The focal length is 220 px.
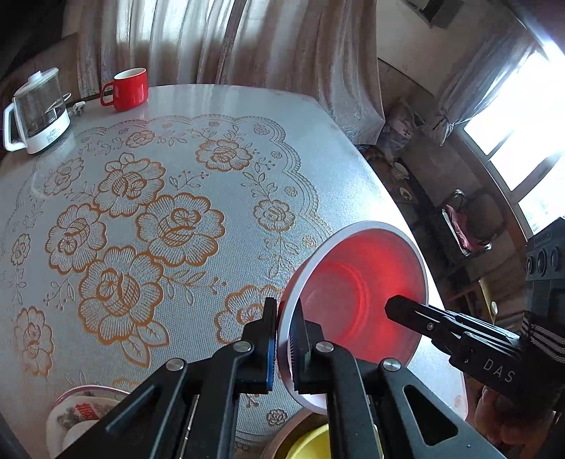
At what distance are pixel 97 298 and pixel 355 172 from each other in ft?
1.587

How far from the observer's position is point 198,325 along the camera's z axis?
0.199 metres

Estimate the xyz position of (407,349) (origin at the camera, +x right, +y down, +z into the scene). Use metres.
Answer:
(0.097, 0.079, 0.132)

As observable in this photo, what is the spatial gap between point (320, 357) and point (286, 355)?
0.021 m

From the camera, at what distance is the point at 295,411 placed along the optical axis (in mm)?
179

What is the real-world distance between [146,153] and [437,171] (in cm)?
245.9

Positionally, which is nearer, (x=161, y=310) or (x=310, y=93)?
(x=161, y=310)

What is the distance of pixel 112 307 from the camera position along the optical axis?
0.569ft

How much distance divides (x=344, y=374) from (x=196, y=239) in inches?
8.88

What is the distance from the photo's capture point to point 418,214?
1.898m

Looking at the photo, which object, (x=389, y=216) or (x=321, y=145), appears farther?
(x=321, y=145)

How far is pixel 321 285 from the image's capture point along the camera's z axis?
151 mm

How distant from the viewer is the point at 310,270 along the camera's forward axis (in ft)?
0.311

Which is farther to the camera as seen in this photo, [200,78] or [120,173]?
[200,78]

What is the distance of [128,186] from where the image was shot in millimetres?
246

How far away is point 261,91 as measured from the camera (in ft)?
1.655

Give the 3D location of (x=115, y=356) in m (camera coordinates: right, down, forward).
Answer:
(-0.168, 0.112, 0.151)
